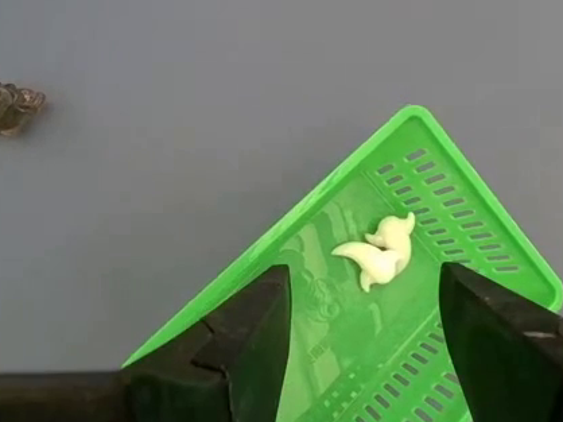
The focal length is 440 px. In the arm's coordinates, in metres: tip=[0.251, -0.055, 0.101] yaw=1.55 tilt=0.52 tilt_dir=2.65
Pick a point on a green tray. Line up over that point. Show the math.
Green tray: pixel (371, 401)
Spot straight below the gripper: (288, 279)
Gap right in the picture ~ 0.039 m
Gap up in the picture ~ -0.058 m
Picture right, in the arm's axes = (cos(yaw), sin(yaw)) = (cos(1.55), sin(1.55)) = (0.021, 1.000)
Picture up, in the arm's axes = (-sin(yaw), cos(yaw)) = (-1.000, 0.021)
Move = gap right * picture right + gap up * picture up = 0.039 * (0.021, 1.000) + (-0.058) * (-1.000, 0.021) = (0.059, 0.038) m
Goal = tip + move = (0.251, -0.055) + (0.059, 0.038) = (0.310, -0.017) m
Distance to move = sqrt(0.059**2 + 0.038**2) = 0.070 m
Lined up before the move (within 0.02 m)? 0.070 >= 0.02, so no
